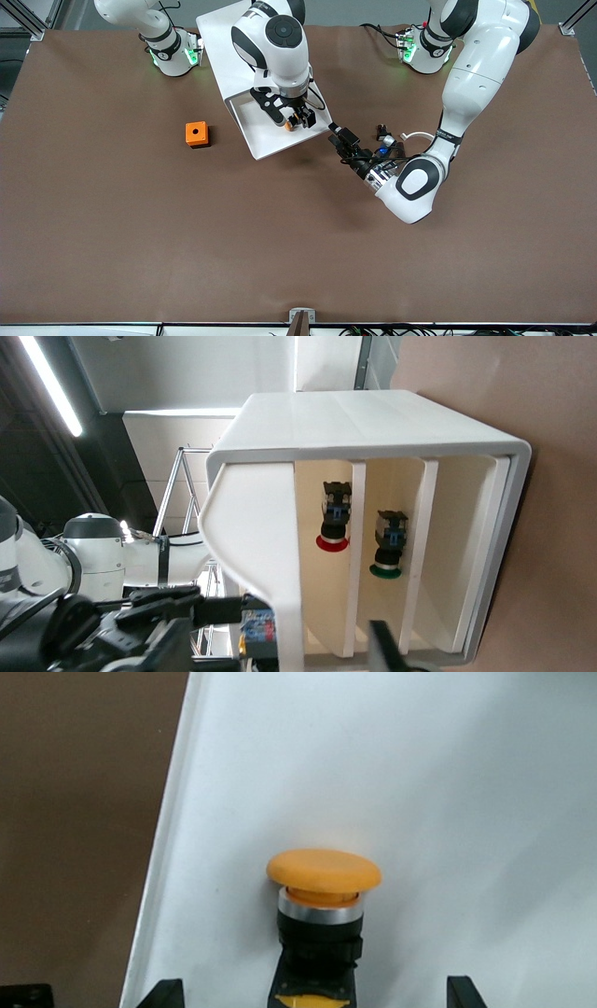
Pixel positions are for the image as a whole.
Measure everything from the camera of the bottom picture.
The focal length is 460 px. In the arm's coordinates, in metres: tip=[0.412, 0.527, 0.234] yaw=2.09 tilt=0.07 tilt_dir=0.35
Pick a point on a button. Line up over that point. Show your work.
Button: at (318, 937)
Going straight down, the gripper lands at: (315, 986)
Offset right in the image ≈ 0.001 m
Offset up in the image ≈ 0.016 m
Image right, in the arm's axes = (cos(yaw), sin(yaw)) = (cos(2.09), sin(2.09)) = (-0.496, 0.868)
Image up, in the arm's axes = (-sin(yaw), cos(yaw)) = (-0.868, -0.496)
Move = offset right * image right + offset up * image up = 0.001 * (-0.496, 0.868) + 0.016 * (-0.868, -0.496) = (-0.014, -0.007) m
Target = tip + move = (0.412, 0.527) + (-0.014, -0.007) = (0.398, 0.520) m
Length of the move = sqrt((-0.014)^2 + (-0.007)^2) = 0.016 m
Lined up before the move (within 0.02 m)? 0.016 < 0.02, so yes
